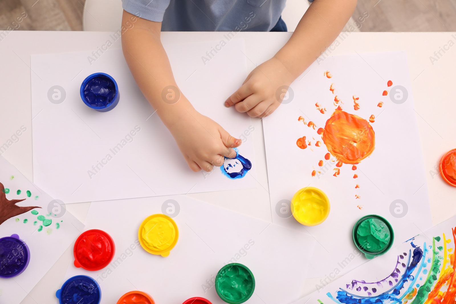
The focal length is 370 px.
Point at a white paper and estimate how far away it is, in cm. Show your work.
Position in the image: (372, 171)
Opposite edges: (348, 269), (350, 56)
Apparent size = √((350 − 348)² + (269 − 56)²) = 213 px
True size ≈ 28.3 cm
Depth = focal length × true size / apparent size = 370 × 28.3 / 213 = 49.2 cm
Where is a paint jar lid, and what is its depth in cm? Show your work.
Position in the image: (373, 235)
Opposite edges: (364, 216), (380, 255)
Apparent size = √((380 − 364)² + (255 − 216)²) = 42 px
True size ≈ 5.4 cm
Depth = focal length × true size / apparent size = 370 × 5.4 / 42 = 47.6 cm
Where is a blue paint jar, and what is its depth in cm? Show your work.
Position in the image: (100, 92)
Opposite edges: (85, 79), (115, 105)
Apparent size = √((115 − 85)² + (105 − 79)²) = 40 px
True size ≈ 5.3 cm
Depth = focal length × true size / apparent size = 370 × 5.3 / 40 = 49.0 cm
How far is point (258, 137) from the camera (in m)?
0.49
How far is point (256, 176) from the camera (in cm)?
48.6
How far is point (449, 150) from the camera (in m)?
0.51
